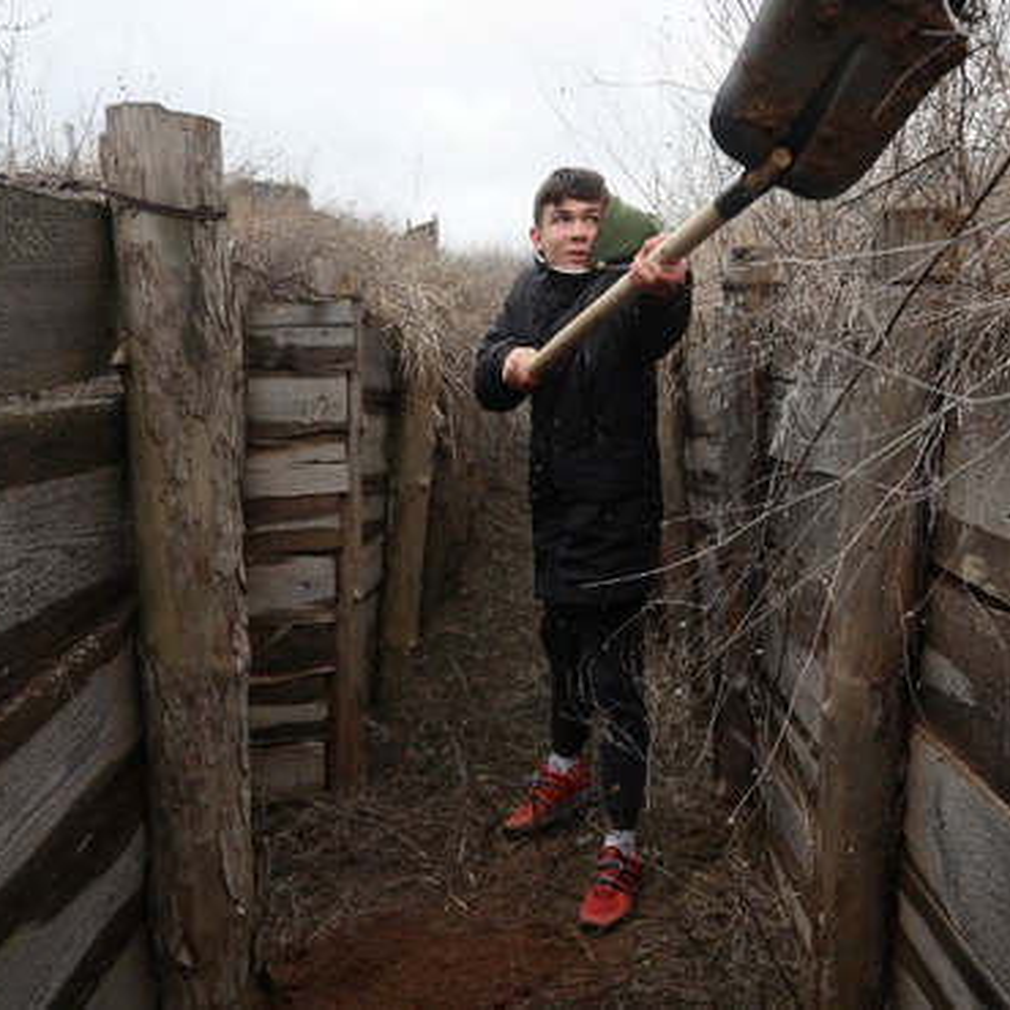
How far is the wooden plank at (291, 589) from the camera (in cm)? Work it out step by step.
Edges: (247, 587), (336, 580)
True span ≈ 35.1 cm
Span in the image = √((336 − 247)² + (587 − 580)²) = 89 px
Focal length ≈ 1110 px
Depth = focal length × true span ÷ span in the image = 1110 × 35.1 ÷ 89 = 437.8 cm
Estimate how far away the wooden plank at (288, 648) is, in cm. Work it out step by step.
Edges: (251, 653), (337, 647)
True span ≈ 34.3 cm
Span in the image = √((337 − 251)² + (653 − 647)²) = 86 px
Depth = focal length × true span ÷ span in the image = 1110 × 34.3 ÷ 86 = 442.7 cm
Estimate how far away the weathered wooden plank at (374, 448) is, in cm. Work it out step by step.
Edges: (376, 409), (376, 480)
True span ≈ 32.9 cm
Span in the image = 480 − 409 = 71 px
Depth = focal length × true span ÷ span in the image = 1110 × 32.9 ÷ 71 = 514.4 cm
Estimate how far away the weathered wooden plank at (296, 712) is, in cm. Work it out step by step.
Edges: (249, 707), (331, 707)
True span ≈ 33.0 cm
Span in the image = 331 − 249 = 82 px
Depth = focal length × true span ÷ span in the image = 1110 × 33.0 ÷ 82 = 446.7 cm
